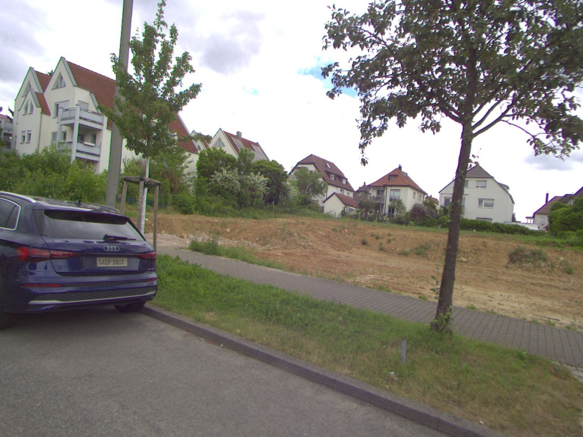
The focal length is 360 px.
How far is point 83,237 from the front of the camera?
417 centimetres

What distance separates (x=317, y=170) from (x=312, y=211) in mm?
15070

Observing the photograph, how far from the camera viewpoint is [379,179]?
65177 millimetres

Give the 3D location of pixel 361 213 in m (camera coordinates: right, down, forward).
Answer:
(11.14, -0.67, 56.51)

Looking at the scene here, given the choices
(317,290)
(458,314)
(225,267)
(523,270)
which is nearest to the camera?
(458,314)

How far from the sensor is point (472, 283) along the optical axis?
1180 cm

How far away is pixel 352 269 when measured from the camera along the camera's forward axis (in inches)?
507

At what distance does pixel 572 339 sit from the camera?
5.38 m

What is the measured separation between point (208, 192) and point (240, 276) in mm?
30601

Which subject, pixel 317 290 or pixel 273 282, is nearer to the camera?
pixel 317 290

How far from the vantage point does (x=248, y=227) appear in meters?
22.5

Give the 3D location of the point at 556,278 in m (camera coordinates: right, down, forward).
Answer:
(12.78, 2.76, 16.48)

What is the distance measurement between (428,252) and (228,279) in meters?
17.0

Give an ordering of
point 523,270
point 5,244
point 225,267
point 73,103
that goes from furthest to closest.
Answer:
point 73,103, point 523,270, point 225,267, point 5,244

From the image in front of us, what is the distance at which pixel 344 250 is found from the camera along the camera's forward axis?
19.4 meters

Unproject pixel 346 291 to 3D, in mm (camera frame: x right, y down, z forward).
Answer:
(1175, 1505, 7578)

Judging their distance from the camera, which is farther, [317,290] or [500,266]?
[500,266]

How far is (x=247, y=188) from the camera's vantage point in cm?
4036

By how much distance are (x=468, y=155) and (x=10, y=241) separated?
207 inches

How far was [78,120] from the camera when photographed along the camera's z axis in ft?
103

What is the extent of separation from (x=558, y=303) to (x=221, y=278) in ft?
28.6

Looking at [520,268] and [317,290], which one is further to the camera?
[520,268]

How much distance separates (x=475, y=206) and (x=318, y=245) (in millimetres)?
42449
